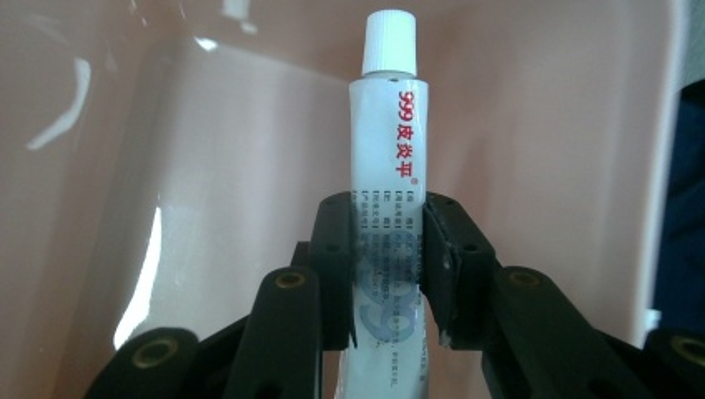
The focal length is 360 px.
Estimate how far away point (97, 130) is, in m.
0.15
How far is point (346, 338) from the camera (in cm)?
7.8
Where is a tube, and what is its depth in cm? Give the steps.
Pixel: (388, 125)
Endpoints: (351, 203), (422, 206)
Span in pixels = √((422 − 351)² + (206 − 203)²) = 71 px
Real span ≈ 1.9 cm
Distance from the camera = focal length × real span / span in pixels = 360 × 1.9 / 71 = 9.6 cm
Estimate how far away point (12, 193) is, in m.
0.12
